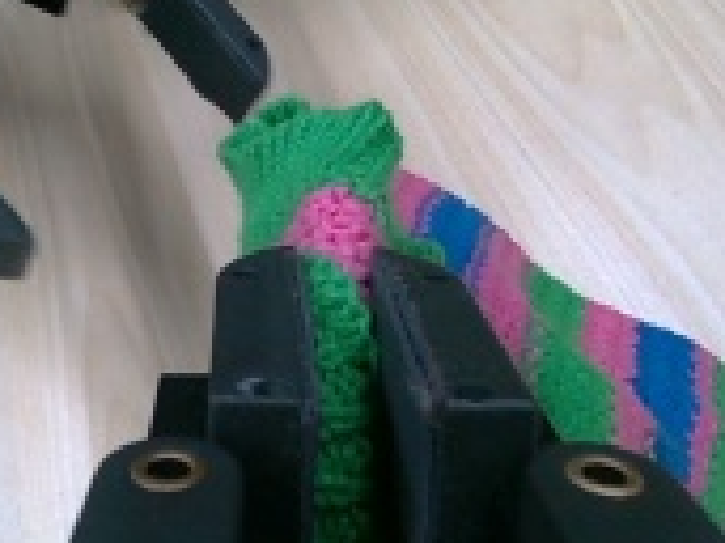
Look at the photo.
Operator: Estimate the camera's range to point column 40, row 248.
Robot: about 0.292 meters
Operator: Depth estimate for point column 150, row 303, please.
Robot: about 0.276 meters
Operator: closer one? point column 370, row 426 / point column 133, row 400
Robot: point column 370, row 426
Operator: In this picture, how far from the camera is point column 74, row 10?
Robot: about 0.355 meters
